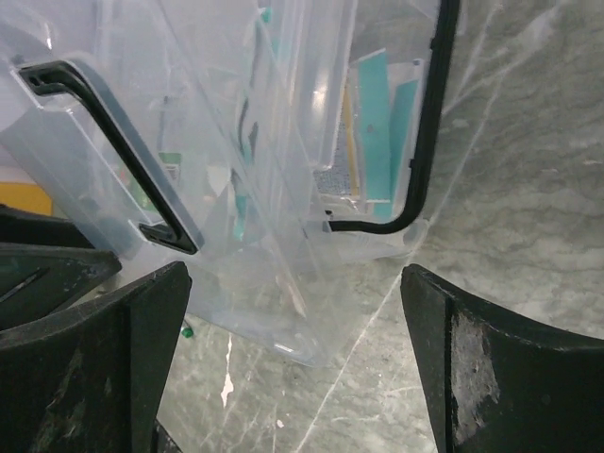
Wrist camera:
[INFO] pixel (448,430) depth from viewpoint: 9.9 cm
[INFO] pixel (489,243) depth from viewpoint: 19.7 cm
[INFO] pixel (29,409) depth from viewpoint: 6.6 cm
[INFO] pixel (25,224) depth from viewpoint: 23.1 cm
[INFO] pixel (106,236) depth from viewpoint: 20.9 cm
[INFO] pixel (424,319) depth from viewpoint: 11.9 cm
